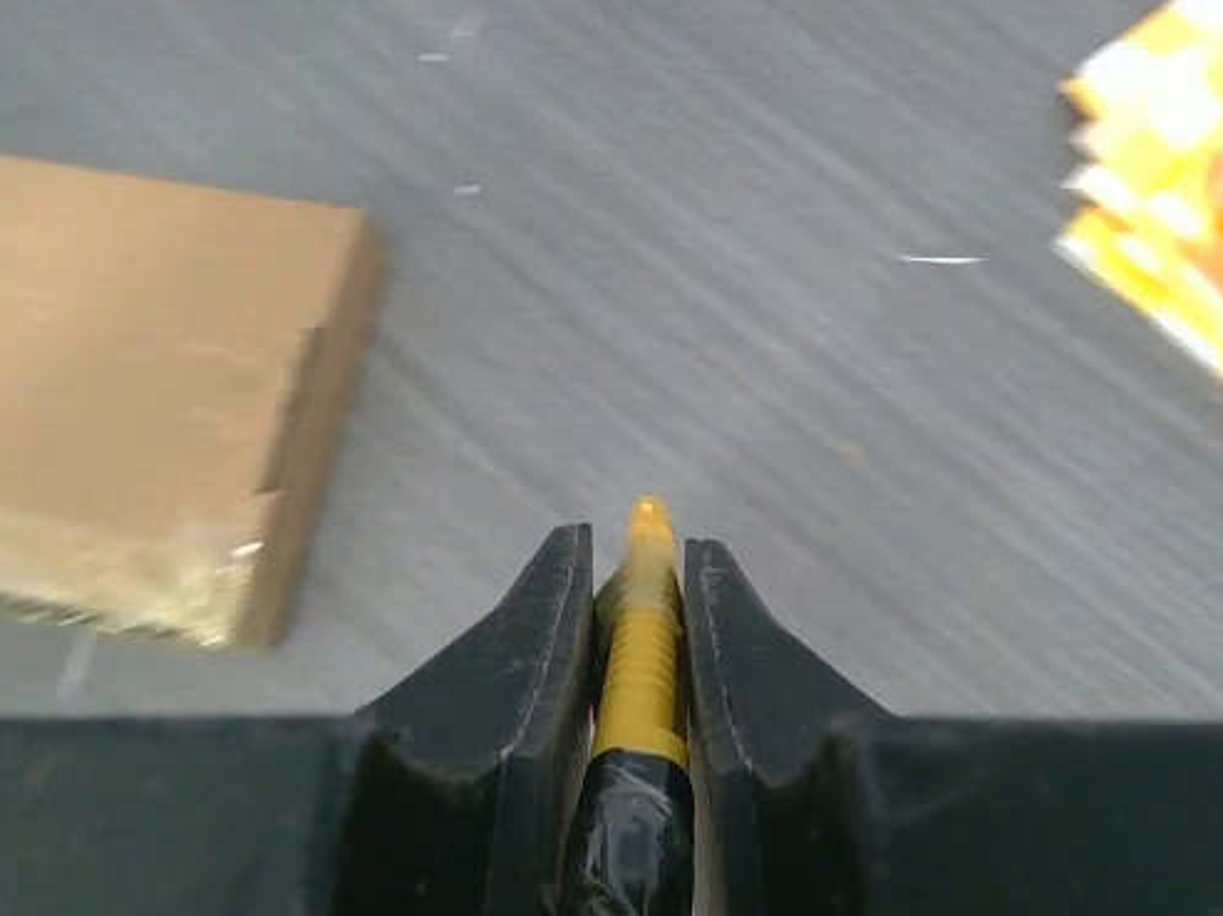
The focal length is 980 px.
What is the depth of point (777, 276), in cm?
31.9
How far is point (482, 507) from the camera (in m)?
0.296
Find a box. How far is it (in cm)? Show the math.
Position in the image: (110, 361)
Opposite edges: (57, 616), (126, 177)
Apparent size = √((126 − 57)² + (616 − 177)²) = 444 px
Real size ≈ 13.2 cm
Distance = focal length × real size / apparent size = 980 × 13.2 / 444 = 29.1 cm
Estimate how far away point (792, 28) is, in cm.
34.6
